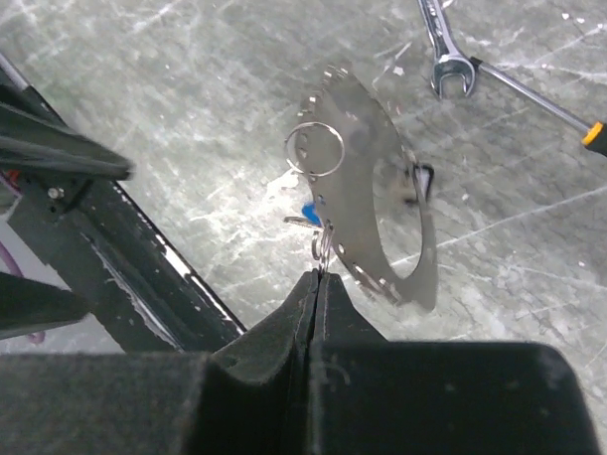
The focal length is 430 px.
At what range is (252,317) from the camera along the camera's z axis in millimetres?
403

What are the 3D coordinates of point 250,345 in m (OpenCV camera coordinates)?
(-0.010, 0.023, 0.084)

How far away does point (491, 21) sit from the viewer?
304 mm

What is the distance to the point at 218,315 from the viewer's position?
1.357 ft

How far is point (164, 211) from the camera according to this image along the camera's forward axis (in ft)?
1.374

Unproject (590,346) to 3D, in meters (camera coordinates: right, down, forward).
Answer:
(0.219, 0.091, 0.310)

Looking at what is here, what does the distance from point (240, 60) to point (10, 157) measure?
271mm

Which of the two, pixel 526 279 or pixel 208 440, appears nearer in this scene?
pixel 208 440

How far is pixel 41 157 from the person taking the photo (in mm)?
139

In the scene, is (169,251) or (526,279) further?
(169,251)

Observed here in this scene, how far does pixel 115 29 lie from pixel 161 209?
170 millimetres

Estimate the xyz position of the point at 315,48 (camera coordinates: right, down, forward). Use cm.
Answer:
(1.0, -14.6, 35.0)

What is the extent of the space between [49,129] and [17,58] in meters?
0.390

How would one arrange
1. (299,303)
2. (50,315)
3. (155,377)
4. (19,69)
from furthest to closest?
1. (19,69)
2. (50,315)
3. (299,303)
4. (155,377)

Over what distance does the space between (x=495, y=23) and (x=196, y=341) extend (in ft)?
1.230

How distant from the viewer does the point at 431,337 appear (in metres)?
0.349

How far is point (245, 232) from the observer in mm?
394

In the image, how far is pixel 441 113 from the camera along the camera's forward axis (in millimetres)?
324

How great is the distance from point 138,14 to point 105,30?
0.125 ft

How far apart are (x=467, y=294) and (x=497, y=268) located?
0.031m

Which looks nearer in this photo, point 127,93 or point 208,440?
point 208,440

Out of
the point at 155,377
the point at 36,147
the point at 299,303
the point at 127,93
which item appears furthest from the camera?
the point at 127,93

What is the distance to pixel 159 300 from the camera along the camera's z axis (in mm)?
431
